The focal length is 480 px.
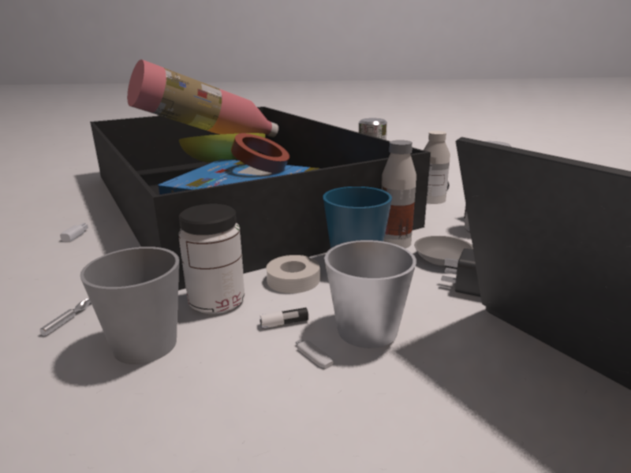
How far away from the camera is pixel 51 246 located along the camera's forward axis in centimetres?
70.0

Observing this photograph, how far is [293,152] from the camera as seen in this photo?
3.542 ft

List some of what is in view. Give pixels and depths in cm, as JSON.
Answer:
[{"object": "plug", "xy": [73, 232], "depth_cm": 71.6}, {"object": "cup", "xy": [356, 218], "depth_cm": 56.2}, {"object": "jar", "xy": [211, 258], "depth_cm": 49.0}]

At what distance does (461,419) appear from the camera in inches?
14.76

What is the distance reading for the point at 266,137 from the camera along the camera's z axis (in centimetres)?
119.3

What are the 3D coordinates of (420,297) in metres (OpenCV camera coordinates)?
(0.122, 0.071, 0.549)

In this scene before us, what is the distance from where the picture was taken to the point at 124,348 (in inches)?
17.08

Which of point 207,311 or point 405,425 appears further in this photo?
point 207,311

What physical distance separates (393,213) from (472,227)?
0.201 meters

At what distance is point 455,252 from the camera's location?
25.56 inches

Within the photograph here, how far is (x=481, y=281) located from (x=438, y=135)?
387 millimetres

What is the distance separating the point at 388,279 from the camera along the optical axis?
0.419m

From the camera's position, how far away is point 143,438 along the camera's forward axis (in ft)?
1.186

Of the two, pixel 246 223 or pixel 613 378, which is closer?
pixel 613 378

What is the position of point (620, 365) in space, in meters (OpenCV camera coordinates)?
(0.254, 0.108, 0.397)

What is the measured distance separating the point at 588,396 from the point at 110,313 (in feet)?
1.354

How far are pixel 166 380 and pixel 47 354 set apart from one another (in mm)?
133

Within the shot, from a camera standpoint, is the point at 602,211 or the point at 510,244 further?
the point at 510,244
